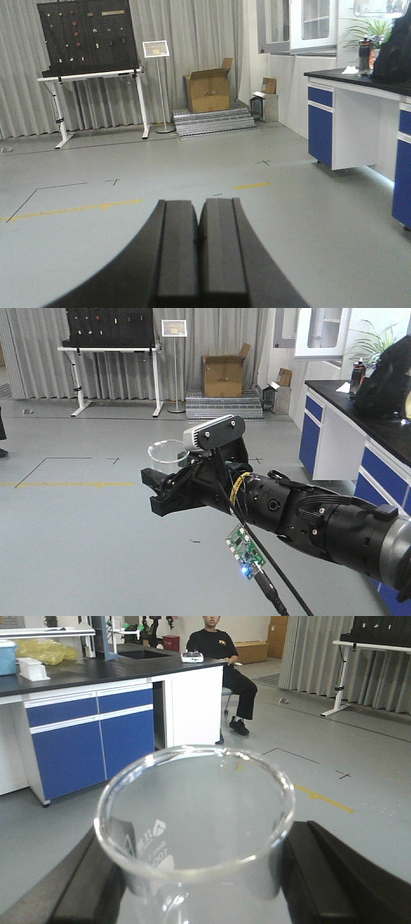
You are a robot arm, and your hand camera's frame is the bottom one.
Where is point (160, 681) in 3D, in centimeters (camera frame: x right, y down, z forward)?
(-31.2, -53.8, 215.5)

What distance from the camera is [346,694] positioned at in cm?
424.0

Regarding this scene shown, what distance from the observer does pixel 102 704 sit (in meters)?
1.93

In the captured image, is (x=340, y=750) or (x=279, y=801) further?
(x=340, y=750)

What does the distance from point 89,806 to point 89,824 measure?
0.22 metres

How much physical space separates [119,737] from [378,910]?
2123 mm

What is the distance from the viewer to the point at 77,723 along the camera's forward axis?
73.76 inches

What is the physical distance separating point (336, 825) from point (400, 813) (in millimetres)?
478

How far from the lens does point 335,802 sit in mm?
2113

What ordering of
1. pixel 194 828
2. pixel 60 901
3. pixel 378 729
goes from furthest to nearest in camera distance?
pixel 378 729 → pixel 194 828 → pixel 60 901

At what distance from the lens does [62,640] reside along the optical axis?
99.18 inches

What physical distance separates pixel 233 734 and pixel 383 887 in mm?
3143

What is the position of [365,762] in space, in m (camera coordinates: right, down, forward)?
(1.330, 0.020, 2.669)

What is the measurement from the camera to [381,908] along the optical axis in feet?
0.22

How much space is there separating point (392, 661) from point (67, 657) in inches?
137.43

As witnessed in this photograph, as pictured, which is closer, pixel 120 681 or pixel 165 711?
pixel 120 681

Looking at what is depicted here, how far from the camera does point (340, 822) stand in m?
1.93

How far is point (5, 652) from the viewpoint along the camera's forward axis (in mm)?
1805

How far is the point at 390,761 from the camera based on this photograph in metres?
2.70

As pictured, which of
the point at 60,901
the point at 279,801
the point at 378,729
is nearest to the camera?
the point at 60,901

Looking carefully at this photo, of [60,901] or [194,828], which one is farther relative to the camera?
[194,828]

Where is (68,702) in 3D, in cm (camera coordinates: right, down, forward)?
(-77.7, -32.7, 179.8)

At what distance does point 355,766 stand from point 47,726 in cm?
225.5
